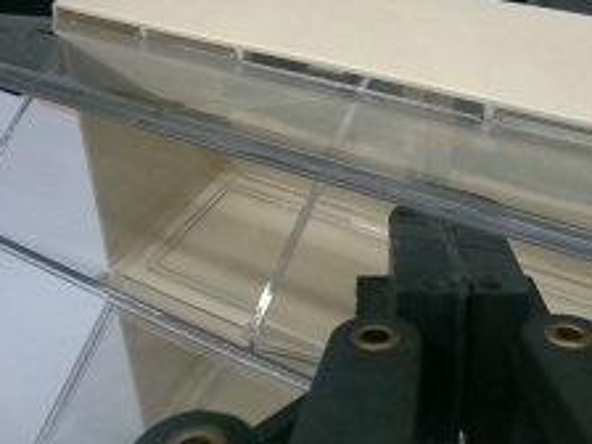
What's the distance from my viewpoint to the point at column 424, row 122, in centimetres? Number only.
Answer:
15.9
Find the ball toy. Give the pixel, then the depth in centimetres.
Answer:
not in the image
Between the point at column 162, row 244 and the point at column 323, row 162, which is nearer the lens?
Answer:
point at column 323, row 162
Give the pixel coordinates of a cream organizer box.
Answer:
column 461, row 40
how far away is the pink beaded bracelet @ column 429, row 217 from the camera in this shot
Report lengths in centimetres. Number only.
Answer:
not in the image
